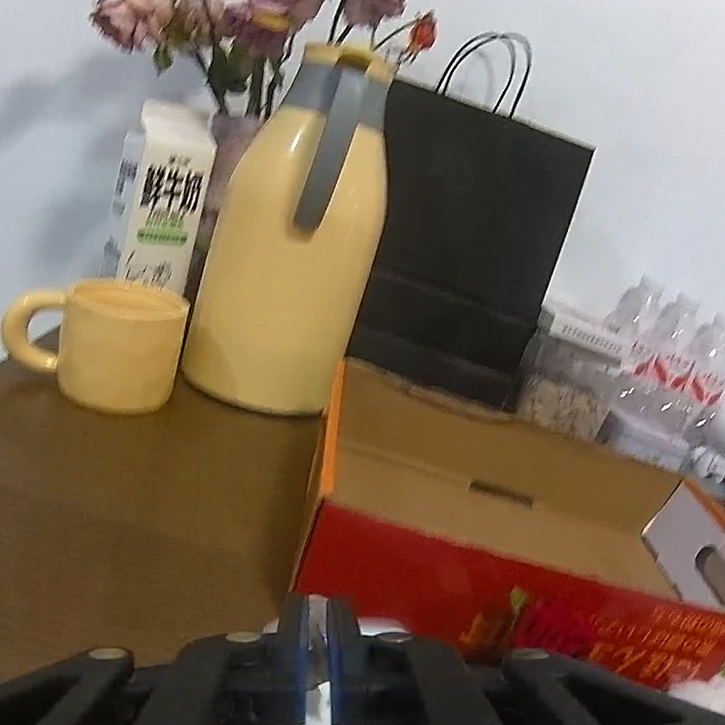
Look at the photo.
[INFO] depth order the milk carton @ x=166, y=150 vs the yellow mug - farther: milk carton
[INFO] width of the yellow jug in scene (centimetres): 12.9
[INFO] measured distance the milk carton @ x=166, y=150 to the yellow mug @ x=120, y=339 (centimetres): 21.6
